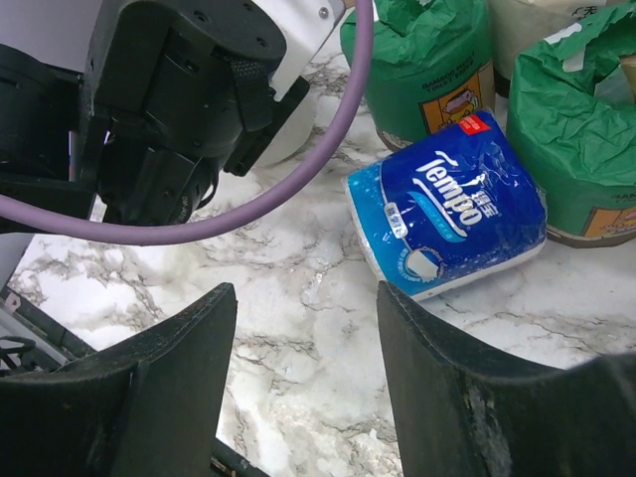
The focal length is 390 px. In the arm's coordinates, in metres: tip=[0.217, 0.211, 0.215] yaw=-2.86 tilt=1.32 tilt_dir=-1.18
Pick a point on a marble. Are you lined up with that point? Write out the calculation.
Marble: pixel (305, 411)
Going straight down, the gripper lands at: (418, 356)
Offset right in the picture ≈ -0.104 m
Offset up in the picture ≈ -0.040 m
Picture right, in the arm's axes = (cos(yaw), sin(yaw)) = (cos(-2.86), sin(-2.86)) = (-0.961, -0.278)
Picture up, in the arm's axes = (-sin(yaw), cos(yaw)) = (0.278, -0.961)
Move = offset right · picture right + offset up · picture up = -0.104 · (-0.961, -0.278) + (-0.040) · (0.278, -0.961) = (0.089, 0.067) m
Goal = tip + move = (0.217, 0.211) + (0.089, 0.067) = (0.306, 0.278) m
Distance to move = √(0.089² + 0.067²) = 0.111 m
Lined up (within 0.02 m)? 0.111 ≥ 0.02, so no
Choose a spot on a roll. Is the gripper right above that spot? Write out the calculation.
Roll: pixel (431, 79)
Going straight down, the gripper lands at: (418, 356)
Offset right in the picture ≈ 0.054 m
Offset up in the picture ≈ 0.171 m
Picture right, in the arm's axes = (cos(yaw), sin(yaw)) = (cos(-2.86), sin(-2.86)) = (-0.961, -0.278)
Picture up, in the arm's axes = (-sin(yaw), cos(yaw)) = (0.278, -0.961)
Move = offset right · picture right + offset up · picture up = 0.054 · (-0.961, -0.278) + 0.171 · (0.278, -0.961) = (-0.004, -0.179) m
Goal = tip + move = (0.217, 0.211) + (-0.004, -0.179) = (0.213, 0.032) m
Distance to move = √((-0.004)² + (-0.179)²) = 0.179 m
Lined up (within 0.02 m)? 0.179 ≥ 0.02, so no
